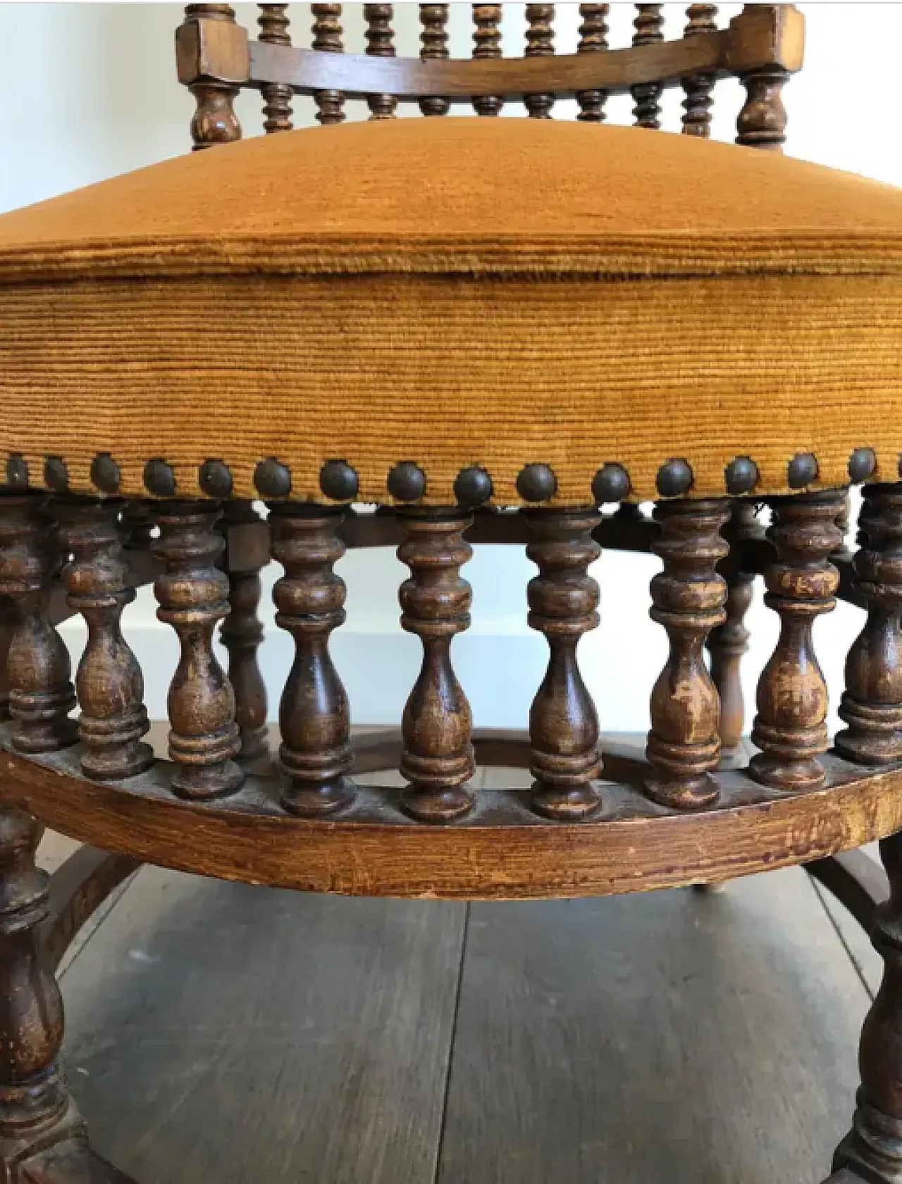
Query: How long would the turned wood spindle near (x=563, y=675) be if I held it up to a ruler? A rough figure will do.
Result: 11cm
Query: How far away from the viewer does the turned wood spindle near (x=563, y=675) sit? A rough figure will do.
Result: 59cm
